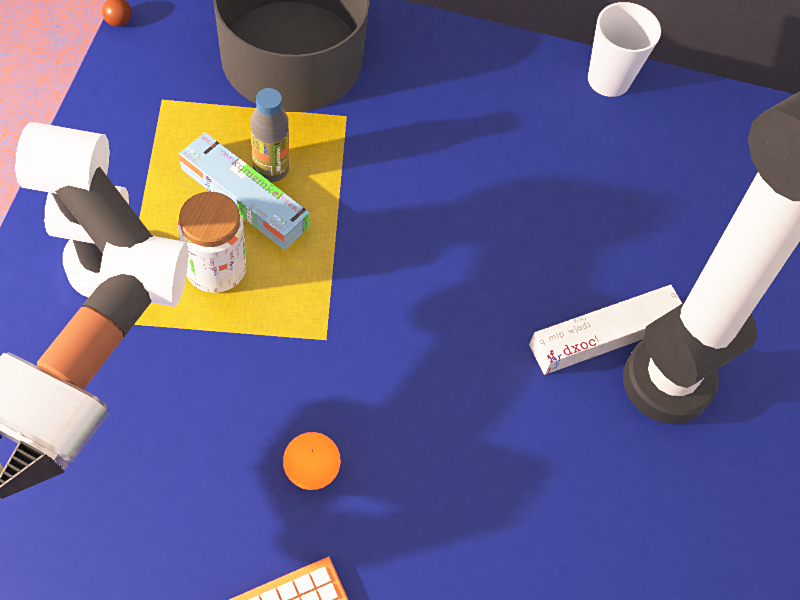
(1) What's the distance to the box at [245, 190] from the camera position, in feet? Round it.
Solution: 5 ft.
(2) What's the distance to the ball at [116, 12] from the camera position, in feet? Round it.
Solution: 5 ft.
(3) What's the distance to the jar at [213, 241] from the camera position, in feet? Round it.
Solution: 4 ft.
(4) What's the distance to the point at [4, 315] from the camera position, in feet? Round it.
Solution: 4 ft.
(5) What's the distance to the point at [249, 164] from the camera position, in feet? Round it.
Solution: 5 ft.
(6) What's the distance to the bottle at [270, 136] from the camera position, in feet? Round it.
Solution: 4 ft.
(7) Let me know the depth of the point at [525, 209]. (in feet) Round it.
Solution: 5 ft.
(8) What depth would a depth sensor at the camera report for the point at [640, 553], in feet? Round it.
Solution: 4 ft.
